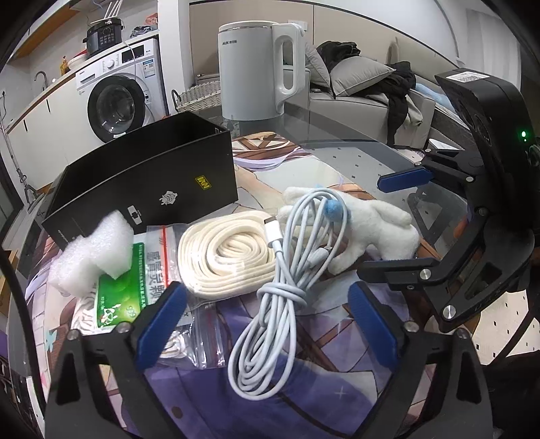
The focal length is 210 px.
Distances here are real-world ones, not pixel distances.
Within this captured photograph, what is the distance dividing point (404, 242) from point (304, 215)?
8.3 cm

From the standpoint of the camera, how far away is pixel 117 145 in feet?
0.59

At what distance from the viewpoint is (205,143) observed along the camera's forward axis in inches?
5.73

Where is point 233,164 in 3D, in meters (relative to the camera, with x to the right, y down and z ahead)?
(-0.031, -0.052, 0.175)

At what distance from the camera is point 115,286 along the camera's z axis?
0.10 metres

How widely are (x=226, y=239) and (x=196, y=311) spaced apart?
55 millimetres

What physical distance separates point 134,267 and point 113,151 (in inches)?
6.29

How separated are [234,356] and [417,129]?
1856 mm

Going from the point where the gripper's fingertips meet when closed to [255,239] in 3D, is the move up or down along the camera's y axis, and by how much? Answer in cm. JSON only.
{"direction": "up", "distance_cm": 2.4}

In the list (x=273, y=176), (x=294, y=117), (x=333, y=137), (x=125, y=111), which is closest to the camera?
(x=273, y=176)

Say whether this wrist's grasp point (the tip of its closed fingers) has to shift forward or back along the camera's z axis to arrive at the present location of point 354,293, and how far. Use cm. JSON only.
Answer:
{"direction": "back", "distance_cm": 3.1}

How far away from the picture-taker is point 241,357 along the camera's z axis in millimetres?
95

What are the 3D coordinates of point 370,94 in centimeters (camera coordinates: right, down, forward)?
(69.3, -89.1, 109.6)

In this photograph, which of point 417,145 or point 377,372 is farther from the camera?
point 417,145

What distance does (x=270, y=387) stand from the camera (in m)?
0.09

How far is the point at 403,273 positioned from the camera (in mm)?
103

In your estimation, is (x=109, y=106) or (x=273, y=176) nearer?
(x=273, y=176)

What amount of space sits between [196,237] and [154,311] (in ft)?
0.23

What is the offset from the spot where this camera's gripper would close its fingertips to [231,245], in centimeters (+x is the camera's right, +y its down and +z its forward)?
(-2.7, -2.0, 1.3)

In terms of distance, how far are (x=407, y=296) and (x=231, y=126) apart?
15.69 inches

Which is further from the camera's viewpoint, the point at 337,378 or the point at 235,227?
the point at 235,227

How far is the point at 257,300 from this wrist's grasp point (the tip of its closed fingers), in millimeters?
17

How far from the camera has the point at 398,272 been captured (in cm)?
10.6

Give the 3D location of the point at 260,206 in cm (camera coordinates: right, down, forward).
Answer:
(-0.9, -1.7, 19.7)

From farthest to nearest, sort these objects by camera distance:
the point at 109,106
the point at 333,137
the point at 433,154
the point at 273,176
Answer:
the point at 109,106
the point at 333,137
the point at 273,176
the point at 433,154

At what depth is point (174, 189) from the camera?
153 mm

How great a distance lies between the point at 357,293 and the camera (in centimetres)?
9.6
